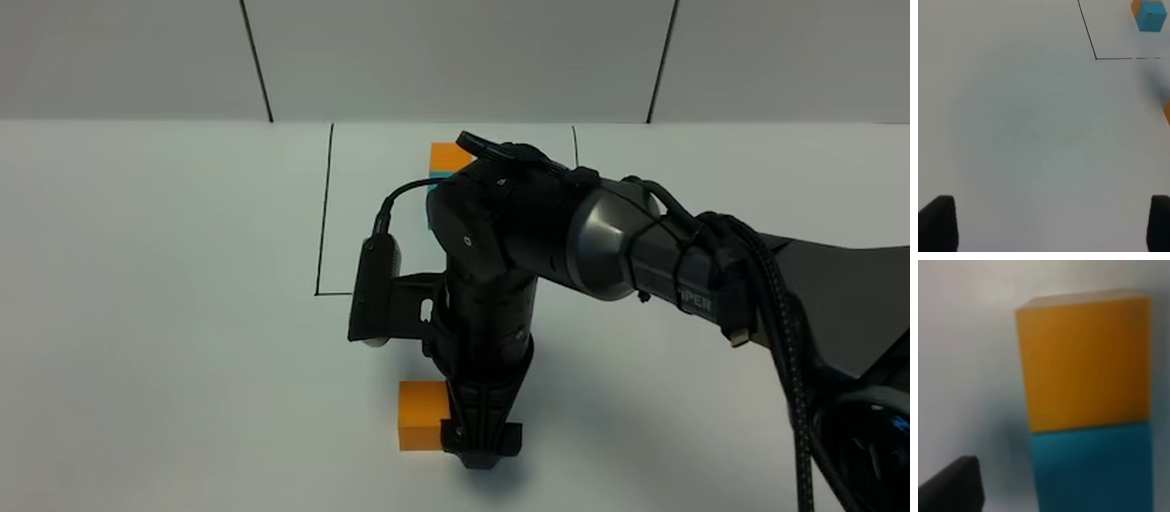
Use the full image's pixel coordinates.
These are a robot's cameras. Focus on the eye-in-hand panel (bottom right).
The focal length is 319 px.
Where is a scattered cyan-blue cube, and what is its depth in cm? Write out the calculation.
Pixel: (1091, 467)
Edges: (1033, 468), (1152, 467)
Apparent size = √((1152 − 1033)² + (468 − 467)²) = 119 px
Real size ≈ 4.5 cm
Distance from the camera = focal length × real size / apparent size = 319 × 4.5 / 119 = 12.1 cm
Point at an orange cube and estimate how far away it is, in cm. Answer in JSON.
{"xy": [1083, 360], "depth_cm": 11.2}
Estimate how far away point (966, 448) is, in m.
0.174
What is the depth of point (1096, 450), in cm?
11.9
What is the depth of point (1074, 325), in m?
0.108
